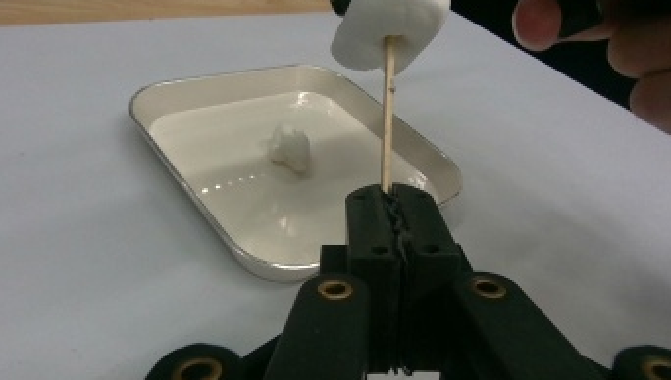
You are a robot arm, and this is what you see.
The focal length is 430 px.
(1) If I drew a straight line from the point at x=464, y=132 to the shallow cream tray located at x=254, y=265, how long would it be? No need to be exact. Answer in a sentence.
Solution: It's about 221 millimetres.
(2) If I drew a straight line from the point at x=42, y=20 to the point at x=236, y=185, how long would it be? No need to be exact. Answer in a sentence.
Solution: It's about 250 millimetres.
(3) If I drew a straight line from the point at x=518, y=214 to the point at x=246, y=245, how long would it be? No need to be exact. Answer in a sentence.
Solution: It's about 176 millimetres.
